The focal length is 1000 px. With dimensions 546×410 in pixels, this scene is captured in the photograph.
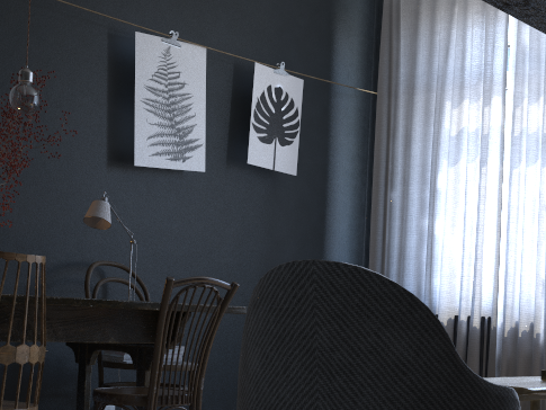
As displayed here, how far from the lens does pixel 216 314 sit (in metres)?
3.58

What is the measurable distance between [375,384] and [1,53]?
10.8 feet

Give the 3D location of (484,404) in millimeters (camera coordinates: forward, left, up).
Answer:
(1940, -421, -398)

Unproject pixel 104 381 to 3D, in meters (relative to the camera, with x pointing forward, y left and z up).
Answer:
(5.00, 0.83, -0.87)

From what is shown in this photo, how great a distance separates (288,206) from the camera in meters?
6.01

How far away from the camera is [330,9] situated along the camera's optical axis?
635 centimetres

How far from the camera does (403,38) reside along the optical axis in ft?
20.5

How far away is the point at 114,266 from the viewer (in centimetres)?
497

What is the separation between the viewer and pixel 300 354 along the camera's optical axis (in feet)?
6.38

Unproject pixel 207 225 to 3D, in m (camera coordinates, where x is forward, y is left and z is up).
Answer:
(5.54, 0.35, -0.12)

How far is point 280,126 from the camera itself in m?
5.83

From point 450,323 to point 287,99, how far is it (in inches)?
63.6

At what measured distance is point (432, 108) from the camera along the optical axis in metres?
6.09

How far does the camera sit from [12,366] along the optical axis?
4.64 metres

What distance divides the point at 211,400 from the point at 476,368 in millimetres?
1518

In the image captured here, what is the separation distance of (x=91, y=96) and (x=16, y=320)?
1.77 meters

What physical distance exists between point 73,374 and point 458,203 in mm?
2429

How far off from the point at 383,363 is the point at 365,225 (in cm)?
466

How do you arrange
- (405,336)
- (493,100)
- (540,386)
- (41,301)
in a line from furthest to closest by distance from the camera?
(493,100) → (41,301) → (540,386) → (405,336)

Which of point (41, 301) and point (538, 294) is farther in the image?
point (538, 294)

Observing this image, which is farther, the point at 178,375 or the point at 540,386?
the point at 178,375

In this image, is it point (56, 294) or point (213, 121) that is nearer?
point (56, 294)

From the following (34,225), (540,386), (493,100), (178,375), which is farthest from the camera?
(493,100)
